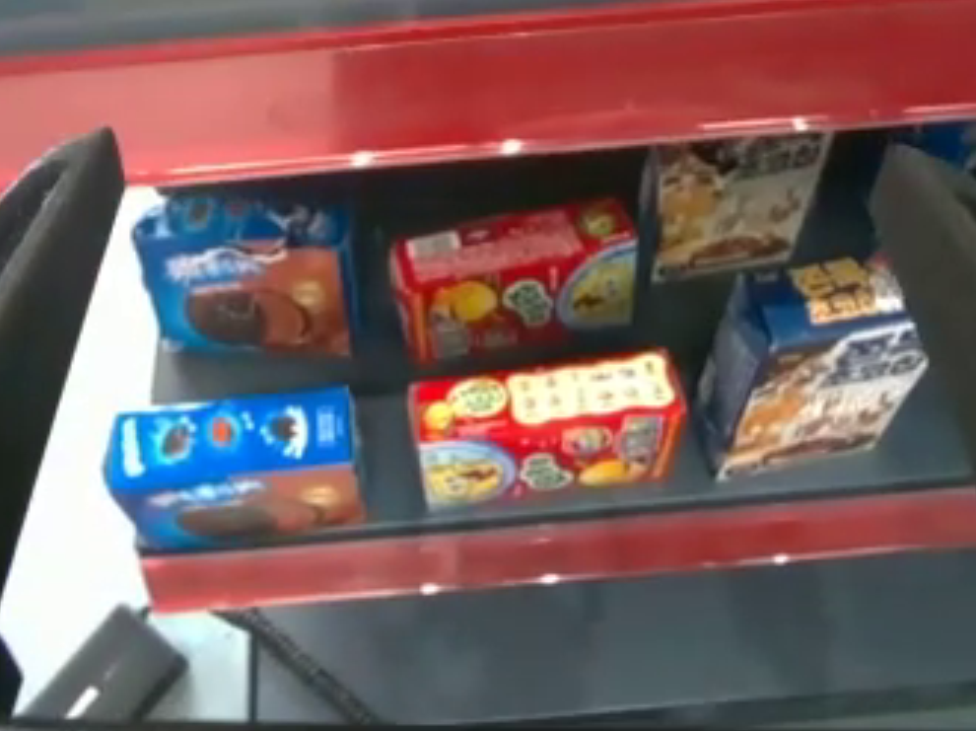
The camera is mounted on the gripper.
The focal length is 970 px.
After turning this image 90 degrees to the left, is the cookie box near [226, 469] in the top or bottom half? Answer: bottom
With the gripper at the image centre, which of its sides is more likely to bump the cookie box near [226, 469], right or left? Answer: left
